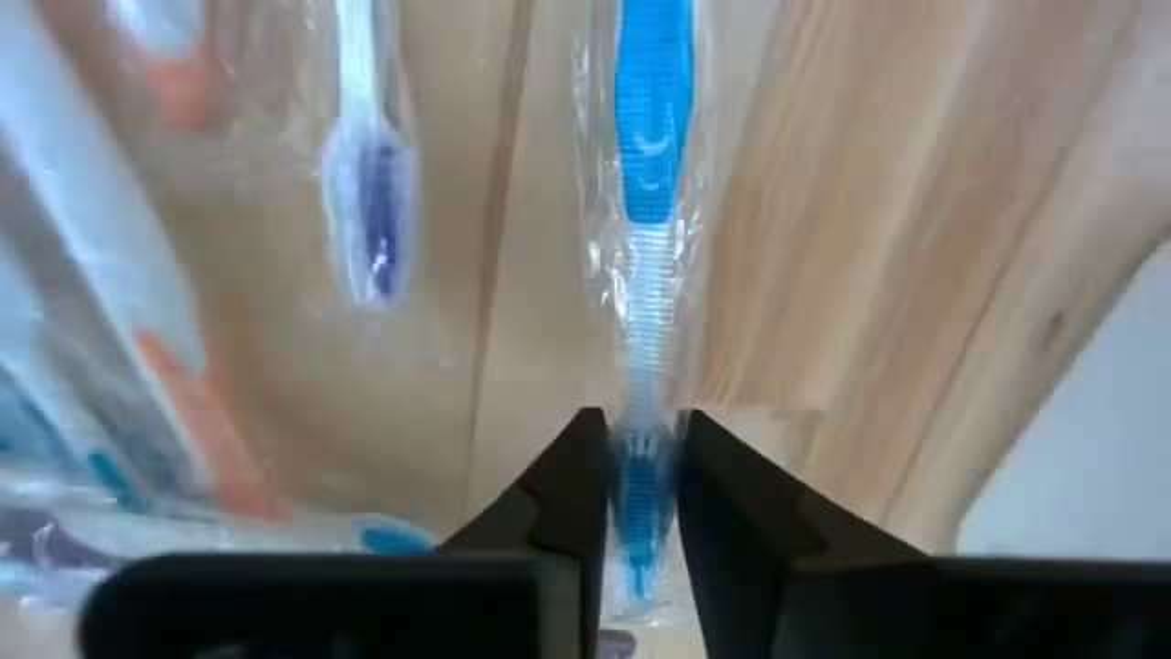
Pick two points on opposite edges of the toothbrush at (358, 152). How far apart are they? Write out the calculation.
True size ≈ 1.6 cm
Edges: (322, 152), (416, 152)
Apparent size = 416 − 322 = 94 px
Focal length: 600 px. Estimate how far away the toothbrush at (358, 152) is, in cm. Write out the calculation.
Distance from the camera = focal length × true size / apparent size = 600 × 1.6 / 94 = 10.2 cm
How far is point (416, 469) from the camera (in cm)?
13.4
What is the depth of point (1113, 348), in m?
0.15
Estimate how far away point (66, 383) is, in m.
0.10
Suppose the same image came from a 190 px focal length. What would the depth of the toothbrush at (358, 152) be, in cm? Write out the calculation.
Distance from the camera = focal length × true size / apparent size = 190 × 1.6 / 94 = 3.2 cm
